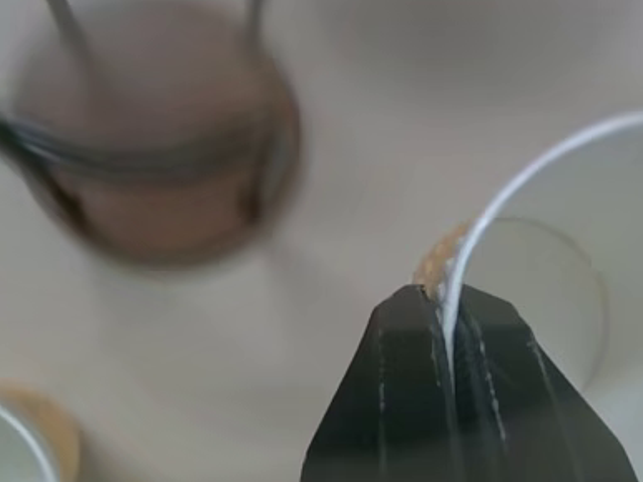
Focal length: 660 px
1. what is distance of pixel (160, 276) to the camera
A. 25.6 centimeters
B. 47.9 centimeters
A
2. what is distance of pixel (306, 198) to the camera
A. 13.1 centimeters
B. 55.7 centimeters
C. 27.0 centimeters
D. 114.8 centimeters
C
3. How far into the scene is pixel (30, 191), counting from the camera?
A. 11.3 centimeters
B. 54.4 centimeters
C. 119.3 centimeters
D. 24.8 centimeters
D
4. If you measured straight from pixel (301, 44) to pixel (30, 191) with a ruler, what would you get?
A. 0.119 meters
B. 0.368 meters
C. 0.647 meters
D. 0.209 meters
A
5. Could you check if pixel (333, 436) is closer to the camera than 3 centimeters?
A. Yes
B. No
B
